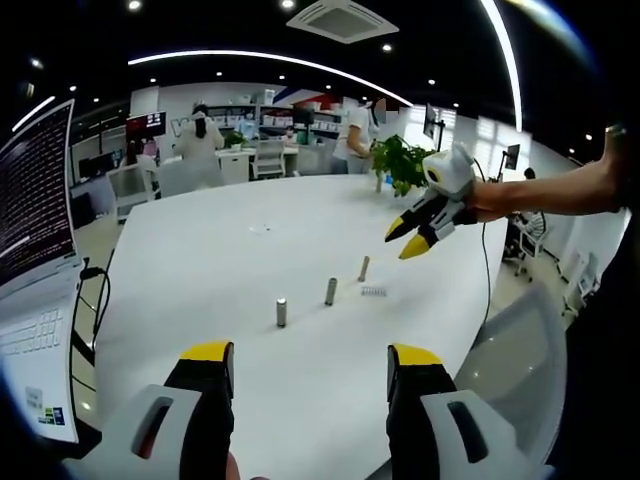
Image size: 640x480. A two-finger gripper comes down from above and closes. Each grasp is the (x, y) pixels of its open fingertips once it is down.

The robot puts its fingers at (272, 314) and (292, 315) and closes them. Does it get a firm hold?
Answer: Yes

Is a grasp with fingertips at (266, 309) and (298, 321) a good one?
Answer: Yes

